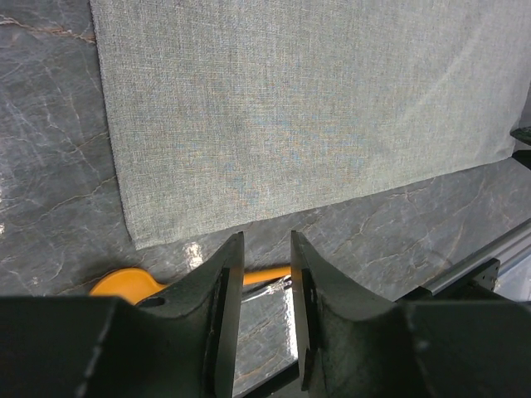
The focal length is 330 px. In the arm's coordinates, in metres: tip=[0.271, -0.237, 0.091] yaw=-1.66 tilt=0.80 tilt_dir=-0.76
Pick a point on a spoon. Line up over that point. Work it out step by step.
Spoon: pixel (124, 283)
Going straight down, the gripper lands at: (200, 199)
Error right in the image ≈ -0.055 m
Error up in the image ≈ -0.041 m
Image right, in the arm's axes = (cos(yaw), sin(yaw)) = (cos(-1.66), sin(-1.66)) = (-0.089, -0.996)
Image up, in the arm's axes = (-sin(yaw), cos(yaw)) = (0.996, -0.089)
Move = error right × image right + error up × image up = -0.055 × (-0.089, -0.996) + (-0.041) × (0.996, -0.089) = (-0.036, 0.058) m
Goal = tip + move = (0.271, -0.237) + (-0.036, 0.058) = (0.235, -0.179) m
Distance to move = √((-0.036)² + 0.058²) = 0.068 m
Already lined up (within 0.02 m)? 0.068 ≥ 0.02, so no
